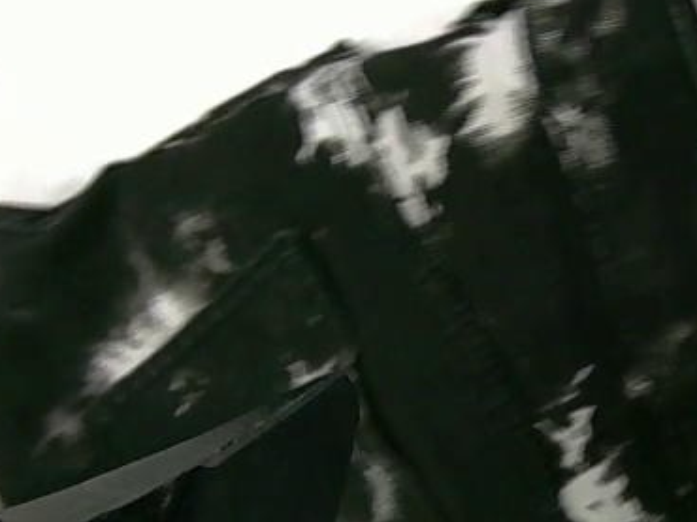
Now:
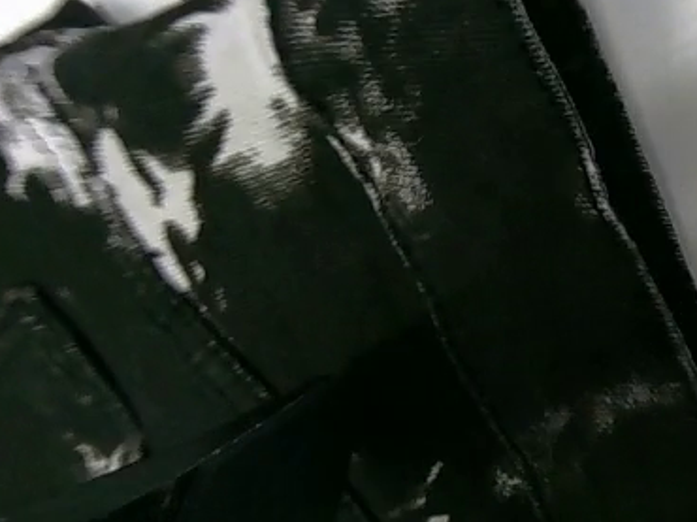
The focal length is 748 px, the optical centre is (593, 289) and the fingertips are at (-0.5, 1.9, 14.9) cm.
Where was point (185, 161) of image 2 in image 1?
[446, 129]
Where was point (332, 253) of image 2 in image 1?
[527, 202]
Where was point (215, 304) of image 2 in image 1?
[443, 234]
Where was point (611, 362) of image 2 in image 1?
out of view
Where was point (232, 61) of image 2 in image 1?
[488, 64]
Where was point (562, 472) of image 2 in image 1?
[682, 373]
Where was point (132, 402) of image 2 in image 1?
[354, 318]
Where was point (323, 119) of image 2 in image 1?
[544, 103]
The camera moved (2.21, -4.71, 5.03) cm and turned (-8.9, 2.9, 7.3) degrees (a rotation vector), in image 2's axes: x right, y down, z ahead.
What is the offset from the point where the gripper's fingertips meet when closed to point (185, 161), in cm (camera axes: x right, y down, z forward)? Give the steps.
In image 1: (446, 129)
Lens distortion: small
Corrected for the turn = (446, 129) rotated by (8.9, -2.9, -7.3) degrees = (371, 24)
Parallax in x = 371 - 185 = 186 px
Pixels from centre = 371 - 593 = -222 px
Depth = (focal length * move right - pixels from centre * move ahead) / parallax = (748 * 2.21 - (-222) * 5.03) / 186 = (1653.08 - (-1116.66)) / 186 = 2769.74 / 186 = 14.9 cm
Right of the camera = (x - centre x) * depth / focal length = (185 - 593) * 14.9 / 748 = -8.1 cm
Down from the camera = (y - centre y) * depth / focal length = (161 - 289) * 14.9 / 748 = -2.5 cm
From the fingertips = (right, down, depth) - fingertips = (-8.1, -2.5, 14.9) - (-0.5, 1.9, 14.9) = (-7.6, -4.4, 0.0) cm
Between the fingers? no
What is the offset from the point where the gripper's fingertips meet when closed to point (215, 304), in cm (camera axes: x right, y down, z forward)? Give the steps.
In image 1: (443, 234)
Lens distortion: small
Corrected for the turn = (443, 234) rotated by (8.9, -2.9, -7.3) degrees = (386, 137)
Parallax in x = 386 - 215 = 171 px
Pixels from centre = 386 - 593 = -207 px
Depth = (focal length * move right - pixels from centre * move ahead) / parallax = (748 * 2.21 - (-207) * 5.03) / 171 = (1653.08 - (-1041.21)) / 171 = 2694.29 / 171 = 15.8 cm
Right of the camera = (x - centre x) * depth / focal length = (215 - 593) * 15.8 / 748 = -8.0 cm
Down from the camera = (y - centre y) * depth / focal length = (304 - 289) * 15.8 / 748 = 0.3 cm
From the fingertips = (right, down, depth) - fingertips = (-8.0, 0.3, 15.8) - (-0.5, 1.9, 14.9) = (-7.5, -1.6, 0.9) cm
Between the fingers? no
